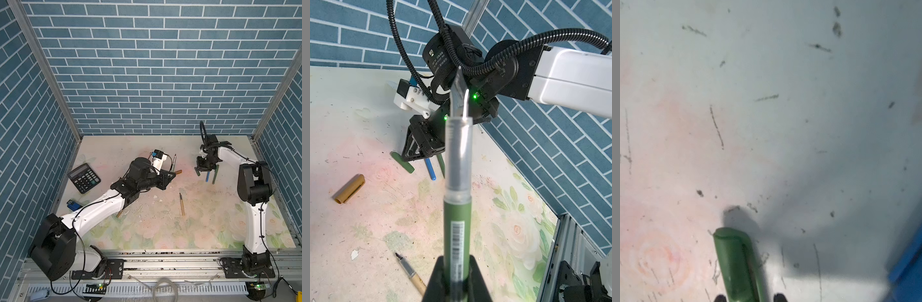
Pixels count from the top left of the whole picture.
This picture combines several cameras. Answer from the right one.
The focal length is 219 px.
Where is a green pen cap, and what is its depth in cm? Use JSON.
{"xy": [740, 287], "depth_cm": 10.1}
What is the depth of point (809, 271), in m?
0.102
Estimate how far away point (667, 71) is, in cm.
9.7
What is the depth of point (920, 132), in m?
0.079
